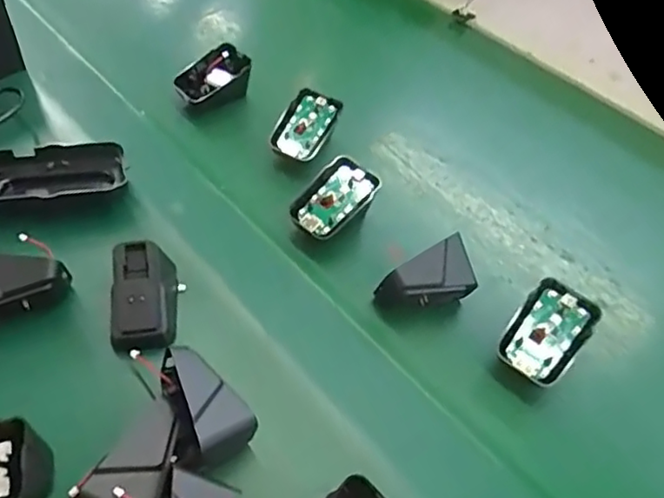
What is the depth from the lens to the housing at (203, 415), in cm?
34.5
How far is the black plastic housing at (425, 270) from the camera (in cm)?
42.6
